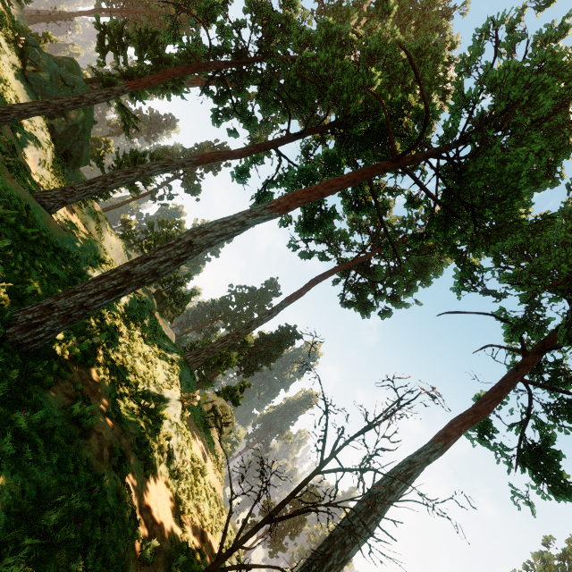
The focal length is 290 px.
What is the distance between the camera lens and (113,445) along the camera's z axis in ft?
22.9

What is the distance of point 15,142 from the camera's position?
1461 centimetres

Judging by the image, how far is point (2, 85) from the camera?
1516cm

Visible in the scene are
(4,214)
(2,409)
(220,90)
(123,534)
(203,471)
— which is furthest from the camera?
(220,90)

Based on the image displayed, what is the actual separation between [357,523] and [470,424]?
5.75 metres

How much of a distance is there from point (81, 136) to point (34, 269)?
57.1ft

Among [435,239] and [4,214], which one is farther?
[435,239]

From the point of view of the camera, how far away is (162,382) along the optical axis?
513 inches

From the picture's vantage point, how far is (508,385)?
11898 mm

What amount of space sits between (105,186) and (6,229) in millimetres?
5499

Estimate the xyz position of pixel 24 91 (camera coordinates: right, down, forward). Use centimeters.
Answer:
(-1567, -1165, 1714)

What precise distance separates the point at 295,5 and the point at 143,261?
16082 millimetres

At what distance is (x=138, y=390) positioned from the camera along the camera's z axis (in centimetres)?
1027

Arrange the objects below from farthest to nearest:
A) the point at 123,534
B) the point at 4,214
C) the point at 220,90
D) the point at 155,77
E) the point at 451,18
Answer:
1. the point at 451,18
2. the point at 220,90
3. the point at 155,77
4. the point at 4,214
5. the point at 123,534

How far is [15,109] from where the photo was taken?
1266cm

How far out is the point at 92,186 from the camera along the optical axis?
1358cm

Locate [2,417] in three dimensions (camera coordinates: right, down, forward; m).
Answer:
(-4.80, 2.23, 4.84)

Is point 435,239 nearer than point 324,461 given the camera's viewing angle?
No

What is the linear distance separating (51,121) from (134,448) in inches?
883

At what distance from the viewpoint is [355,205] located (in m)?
13.8

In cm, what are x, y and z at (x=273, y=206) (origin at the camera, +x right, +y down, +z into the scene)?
(-41, -269, 962)

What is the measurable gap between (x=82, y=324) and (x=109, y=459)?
502cm

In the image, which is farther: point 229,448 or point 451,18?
point 229,448
